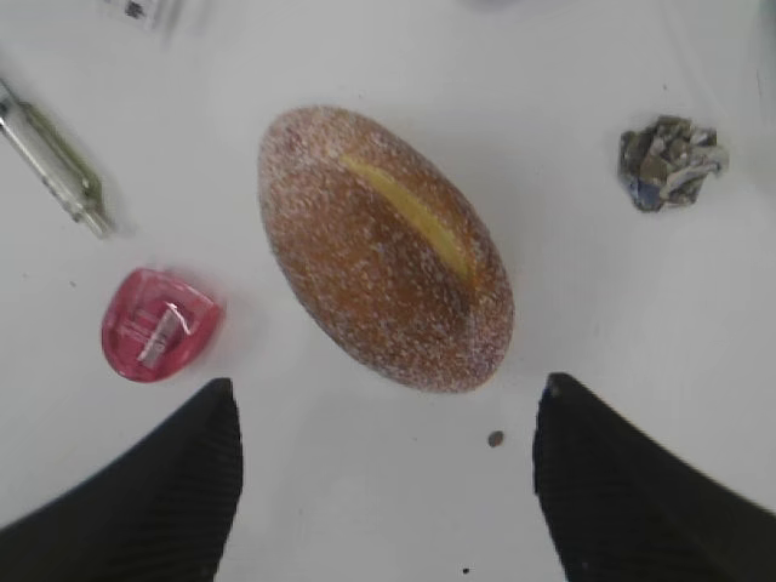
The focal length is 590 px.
distance the bread @ (382, 249) to the pink sharpener @ (158, 325):
10.3 cm
width (the bread @ (382, 249)):
5.9 cm
length of the bread @ (382, 249):
11.2 cm
